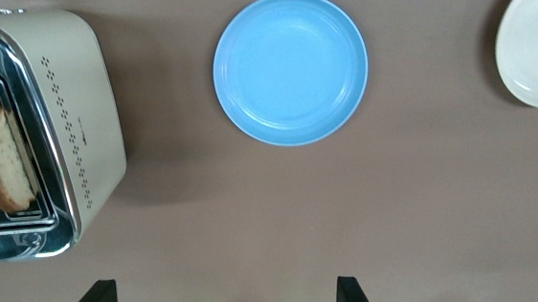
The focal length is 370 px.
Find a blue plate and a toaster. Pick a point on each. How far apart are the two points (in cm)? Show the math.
Blue plate: at (291, 69), depth ≈ 48.9 cm
Toaster: at (33, 65), depth ≈ 33.3 cm
Gap across the image ≈ 25.0 cm
Depth gap = 48.9 - 33.3 = 15.6 cm
Straight-line distance = √(gap across the image² + depth gap²) = √(25.0² + 15.6²) = 29.5 cm
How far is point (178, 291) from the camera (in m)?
0.65
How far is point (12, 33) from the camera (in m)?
0.32
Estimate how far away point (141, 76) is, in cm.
50.3
